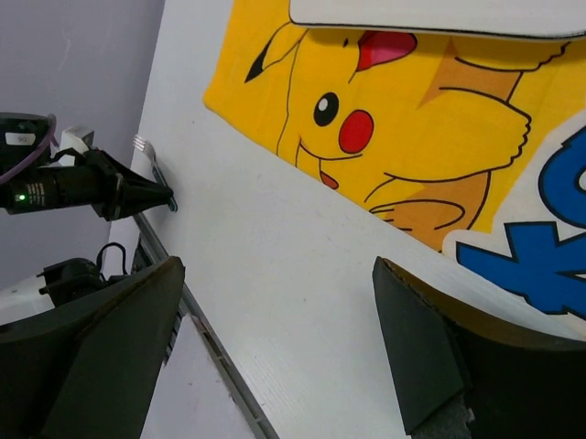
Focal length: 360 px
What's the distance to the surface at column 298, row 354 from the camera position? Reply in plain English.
The scene depth at the surface at column 298, row 354 is 32.9 centimeters.
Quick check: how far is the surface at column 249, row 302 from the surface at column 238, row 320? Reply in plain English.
The surface at column 238, row 320 lies at a distance from the surface at column 249, row 302 of about 3.2 centimeters.
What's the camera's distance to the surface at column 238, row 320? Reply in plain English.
From where the picture was taken, the surface at column 238, row 320 is about 40.8 centimeters away.
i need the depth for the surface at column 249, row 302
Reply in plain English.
The surface at column 249, row 302 lies at roughly 39.3 centimeters from the camera.
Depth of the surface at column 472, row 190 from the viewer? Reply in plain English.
In camera coordinates, the surface at column 472, row 190 has a depth of 21.4 centimeters.
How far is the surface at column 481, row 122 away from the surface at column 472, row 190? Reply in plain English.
The surface at column 481, row 122 and the surface at column 472, row 190 sit about 4.1 centimeters from each other.
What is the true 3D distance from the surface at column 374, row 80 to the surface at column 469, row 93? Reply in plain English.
As the crow flies, the surface at column 374, row 80 to the surface at column 469, row 93 is 7.8 centimeters.
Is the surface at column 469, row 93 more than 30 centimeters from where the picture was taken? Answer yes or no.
no
